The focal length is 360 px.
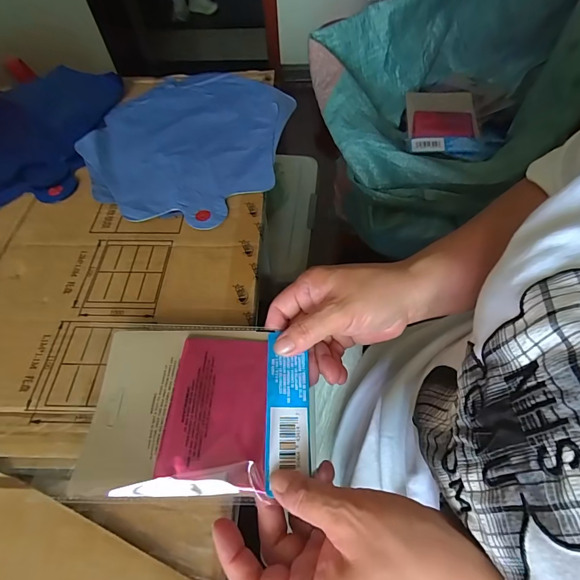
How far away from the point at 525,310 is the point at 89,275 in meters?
0.338

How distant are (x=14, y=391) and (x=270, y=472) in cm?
20.5

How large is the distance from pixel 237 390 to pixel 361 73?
65.2cm

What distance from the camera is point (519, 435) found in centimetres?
15.4

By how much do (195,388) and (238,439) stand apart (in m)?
0.047

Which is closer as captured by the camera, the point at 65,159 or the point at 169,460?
the point at 169,460

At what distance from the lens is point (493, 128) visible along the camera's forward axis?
2.136ft

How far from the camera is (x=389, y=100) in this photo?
697mm

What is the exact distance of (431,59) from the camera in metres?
0.703

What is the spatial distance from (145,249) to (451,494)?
0.310 metres

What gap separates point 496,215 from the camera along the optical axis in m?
0.294

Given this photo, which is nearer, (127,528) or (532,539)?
(532,539)

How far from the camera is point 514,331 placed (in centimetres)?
16.8

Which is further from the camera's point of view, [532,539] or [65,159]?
[65,159]

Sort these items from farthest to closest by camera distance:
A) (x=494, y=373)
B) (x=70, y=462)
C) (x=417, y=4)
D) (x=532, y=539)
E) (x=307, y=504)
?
(x=417, y=4) → (x=70, y=462) → (x=307, y=504) → (x=494, y=373) → (x=532, y=539)

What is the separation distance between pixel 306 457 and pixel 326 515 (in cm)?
4.6

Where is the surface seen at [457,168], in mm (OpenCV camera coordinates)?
(243, -177, 519)

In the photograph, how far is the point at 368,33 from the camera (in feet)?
2.105

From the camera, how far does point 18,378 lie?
27.6 centimetres

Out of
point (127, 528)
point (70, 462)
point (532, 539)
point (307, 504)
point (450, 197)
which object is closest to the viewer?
point (532, 539)

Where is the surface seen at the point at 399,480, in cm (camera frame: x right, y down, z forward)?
(9.0, 15.6, 29.3)

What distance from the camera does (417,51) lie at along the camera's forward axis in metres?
0.683

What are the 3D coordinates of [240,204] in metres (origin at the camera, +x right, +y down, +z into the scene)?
(-0.052, -0.089, 0.374)
